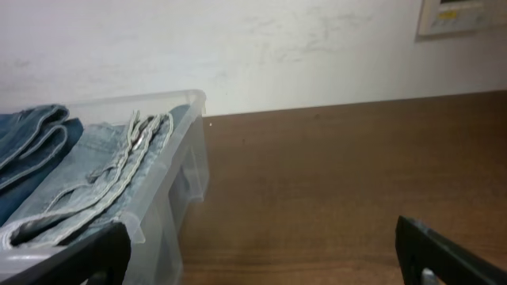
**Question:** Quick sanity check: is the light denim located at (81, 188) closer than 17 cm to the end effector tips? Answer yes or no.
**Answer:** no

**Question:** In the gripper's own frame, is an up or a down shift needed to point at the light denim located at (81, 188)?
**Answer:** down

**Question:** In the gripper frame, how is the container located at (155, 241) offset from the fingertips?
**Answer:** 7.9 cm left, 9.2 cm down, 8.5 cm forward

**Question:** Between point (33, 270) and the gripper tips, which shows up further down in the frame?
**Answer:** point (33, 270)

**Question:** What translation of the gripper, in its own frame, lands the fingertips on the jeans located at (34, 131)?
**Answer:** 27.2 cm left, 4.9 cm down, 22.0 cm forward

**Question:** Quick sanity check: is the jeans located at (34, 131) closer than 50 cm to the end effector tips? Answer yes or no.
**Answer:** yes

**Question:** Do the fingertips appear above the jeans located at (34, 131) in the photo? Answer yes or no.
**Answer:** no

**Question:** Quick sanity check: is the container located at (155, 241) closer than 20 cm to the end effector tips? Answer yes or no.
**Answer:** yes

